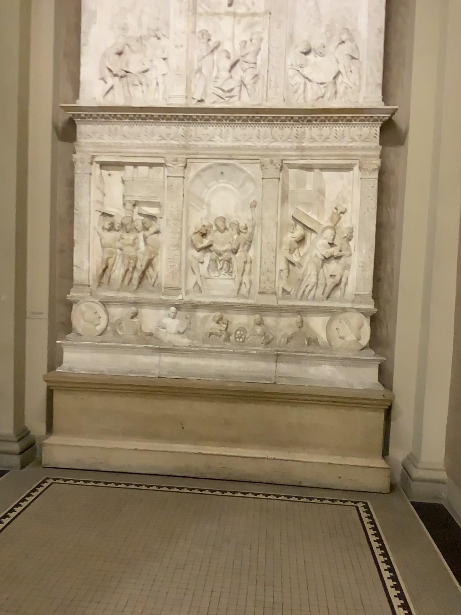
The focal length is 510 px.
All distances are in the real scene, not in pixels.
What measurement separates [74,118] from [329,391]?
3002 millimetres

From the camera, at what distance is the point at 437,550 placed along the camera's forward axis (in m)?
3.08

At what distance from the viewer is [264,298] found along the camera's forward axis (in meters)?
4.14

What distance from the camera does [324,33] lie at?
13.1 ft

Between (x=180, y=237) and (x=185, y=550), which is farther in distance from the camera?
(x=180, y=237)

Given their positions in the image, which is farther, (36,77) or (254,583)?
(36,77)

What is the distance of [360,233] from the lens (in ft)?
13.4

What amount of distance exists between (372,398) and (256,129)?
7.53 feet

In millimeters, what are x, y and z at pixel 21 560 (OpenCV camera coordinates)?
(-1153, 1395, 2812)

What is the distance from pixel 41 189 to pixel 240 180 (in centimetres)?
163

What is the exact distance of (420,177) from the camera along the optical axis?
3979mm

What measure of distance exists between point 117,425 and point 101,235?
1.56 m

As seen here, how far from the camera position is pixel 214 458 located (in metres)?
4.05

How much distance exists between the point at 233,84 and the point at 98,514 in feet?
10.9

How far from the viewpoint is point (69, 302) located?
14.3 ft

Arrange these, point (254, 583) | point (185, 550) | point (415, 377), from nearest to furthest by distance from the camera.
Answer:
point (254, 583)
point (185, 550)
point (415, 377)

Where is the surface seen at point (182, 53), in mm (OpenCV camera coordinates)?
(-390, -2013, 4078)

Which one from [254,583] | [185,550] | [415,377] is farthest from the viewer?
[415,377]

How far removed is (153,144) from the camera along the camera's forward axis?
412 cm

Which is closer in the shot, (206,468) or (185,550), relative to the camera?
(185,550)

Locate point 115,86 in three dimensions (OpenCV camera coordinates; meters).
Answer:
(-0.94, -1.77, 4.13)

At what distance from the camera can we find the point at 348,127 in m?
3.99

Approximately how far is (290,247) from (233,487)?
1914 mm
